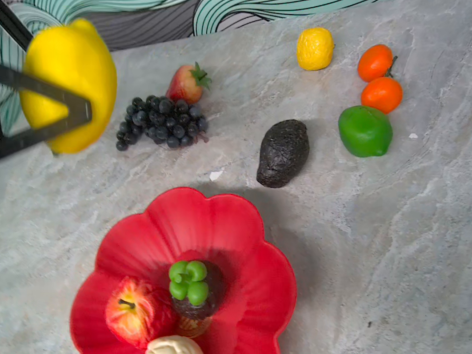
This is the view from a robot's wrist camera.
which of the red apple located at (x=140, y=312) and the avocado located at (x=285, y=147) does the camera see from farther away
Answer: the avocado
teleop here, will the avocado located at (x=285, y=147) fit between the pads at 75 millimetres open? Reply YES or NO.
Answer: YES
How wide is the lemon located at (x=314, y=51) where the fingers would close on it? Give it in mm.
Answer: roughly 48 millimetres
Guess how far the red scalloped fruit bowl located at (x=187, y=227) is from the lens. Give it in mm.
Answer: roughly 381 millimetres
